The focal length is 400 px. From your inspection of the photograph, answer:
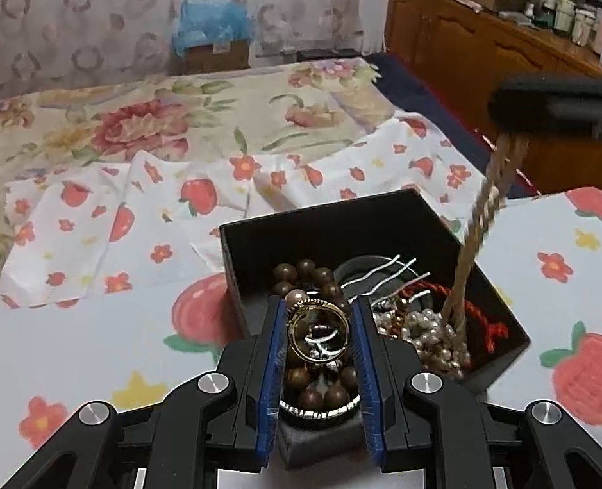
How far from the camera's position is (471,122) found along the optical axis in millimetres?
1588

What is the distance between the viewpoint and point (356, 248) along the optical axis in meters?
0.261

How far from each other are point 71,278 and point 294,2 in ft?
5.744

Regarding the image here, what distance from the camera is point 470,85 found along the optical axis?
5.025 feet

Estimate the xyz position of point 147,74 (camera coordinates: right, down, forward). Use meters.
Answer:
(-0.781, -0.833, 1.733)

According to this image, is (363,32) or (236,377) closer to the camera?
(236,377)

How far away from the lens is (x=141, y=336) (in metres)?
0.229

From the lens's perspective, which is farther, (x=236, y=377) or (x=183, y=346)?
(x=183, y=346)

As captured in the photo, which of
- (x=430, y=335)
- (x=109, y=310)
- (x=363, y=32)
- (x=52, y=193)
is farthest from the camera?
(x=363, y=32)

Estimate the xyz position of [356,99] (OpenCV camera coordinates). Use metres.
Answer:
(0.161, -0.427, 1.099)

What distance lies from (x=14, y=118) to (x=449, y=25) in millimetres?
1792

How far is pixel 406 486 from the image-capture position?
0.173m

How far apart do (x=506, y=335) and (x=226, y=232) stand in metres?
0.162

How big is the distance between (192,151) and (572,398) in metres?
0.860

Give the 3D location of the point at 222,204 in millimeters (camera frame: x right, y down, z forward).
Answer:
(-144, -72, 709)

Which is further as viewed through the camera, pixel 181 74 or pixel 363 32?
pixel 363 32

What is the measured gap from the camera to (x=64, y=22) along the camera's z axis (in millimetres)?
1378

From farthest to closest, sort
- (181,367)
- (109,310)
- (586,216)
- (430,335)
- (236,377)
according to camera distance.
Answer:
1. (586,216)
2. (109,310)
3. (181,367)
4. (430,335)
5. (236,377)

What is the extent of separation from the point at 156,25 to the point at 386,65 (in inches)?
44.35

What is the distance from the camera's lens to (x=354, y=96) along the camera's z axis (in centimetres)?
111.4

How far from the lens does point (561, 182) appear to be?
121.6cm

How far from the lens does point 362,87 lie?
3.803ft
